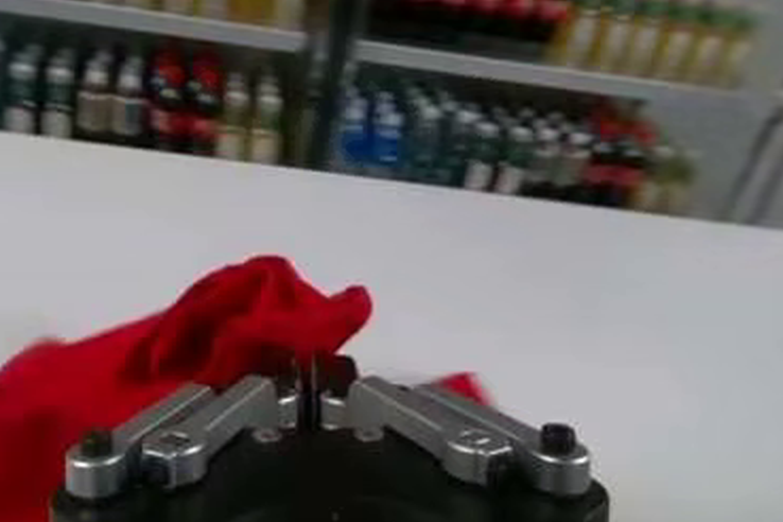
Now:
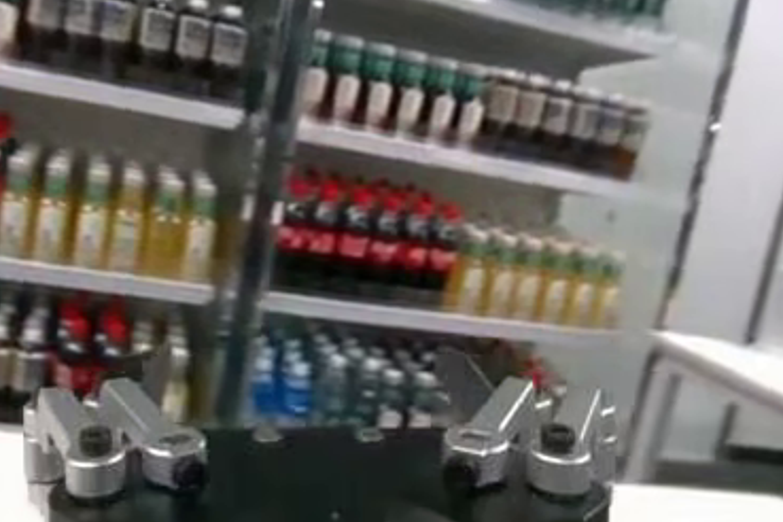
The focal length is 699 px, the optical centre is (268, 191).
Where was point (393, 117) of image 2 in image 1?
out of view
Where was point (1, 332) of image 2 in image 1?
[99, 78]
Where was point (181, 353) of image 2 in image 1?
[273, 101]
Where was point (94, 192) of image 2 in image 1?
out of view
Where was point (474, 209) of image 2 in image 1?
out of view
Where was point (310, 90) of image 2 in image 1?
out of view
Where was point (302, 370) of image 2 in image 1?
[394, 121]
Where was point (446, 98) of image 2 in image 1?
out of view
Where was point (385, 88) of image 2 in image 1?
out of view
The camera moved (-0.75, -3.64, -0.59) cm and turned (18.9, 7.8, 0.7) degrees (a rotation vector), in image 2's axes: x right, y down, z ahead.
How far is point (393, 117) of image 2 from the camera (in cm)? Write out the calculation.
Match in image 1: out of view, so can't triangulate
Depth by eye ≈ 149.3 cm
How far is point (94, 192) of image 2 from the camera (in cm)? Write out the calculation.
Match in image 1: out of view, so can't triangulate
Depth by eye ≈ 134.1 cm
